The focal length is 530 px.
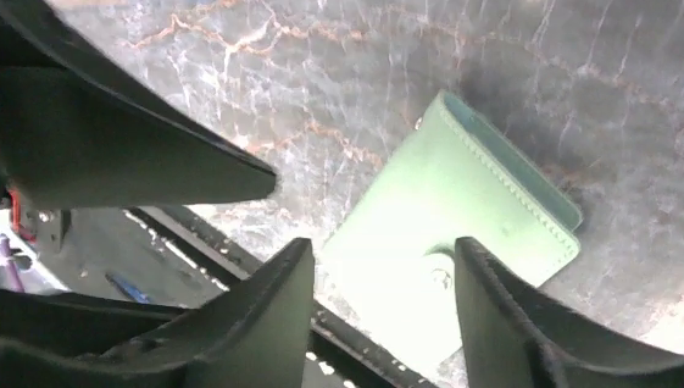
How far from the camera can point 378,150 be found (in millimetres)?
243

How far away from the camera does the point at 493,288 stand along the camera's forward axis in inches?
3.97

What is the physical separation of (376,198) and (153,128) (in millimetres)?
108

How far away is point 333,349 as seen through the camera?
0.297 metres

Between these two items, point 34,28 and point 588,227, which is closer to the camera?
point 34,28

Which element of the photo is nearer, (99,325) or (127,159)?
(99,325)

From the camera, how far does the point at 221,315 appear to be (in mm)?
91

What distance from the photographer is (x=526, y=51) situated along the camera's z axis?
190 mm

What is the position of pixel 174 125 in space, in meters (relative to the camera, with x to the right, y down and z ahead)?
(-0.046, -0.019, 0.150)

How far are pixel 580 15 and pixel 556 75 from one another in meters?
0.022

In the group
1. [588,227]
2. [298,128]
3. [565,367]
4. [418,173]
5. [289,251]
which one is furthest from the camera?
[298,128]

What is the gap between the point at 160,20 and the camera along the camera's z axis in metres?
0.318

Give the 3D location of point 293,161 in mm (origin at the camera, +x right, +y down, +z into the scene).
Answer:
(-25, -17, 279)

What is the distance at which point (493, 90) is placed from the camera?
20.2 cm

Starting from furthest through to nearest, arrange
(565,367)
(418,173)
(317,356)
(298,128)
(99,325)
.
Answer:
(317,356)
(298,128)
(418,173)
(99,325)
(565,367)

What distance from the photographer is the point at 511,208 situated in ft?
0.623

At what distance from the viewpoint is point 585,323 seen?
0.082 meters

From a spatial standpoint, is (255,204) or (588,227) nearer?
(588,227)

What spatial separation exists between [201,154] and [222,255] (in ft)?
0.625

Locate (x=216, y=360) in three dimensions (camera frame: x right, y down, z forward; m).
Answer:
(-0.016, 0.021, 0.069)

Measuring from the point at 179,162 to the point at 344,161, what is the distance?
0.354 ft

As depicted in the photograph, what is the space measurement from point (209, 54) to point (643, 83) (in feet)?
0.729
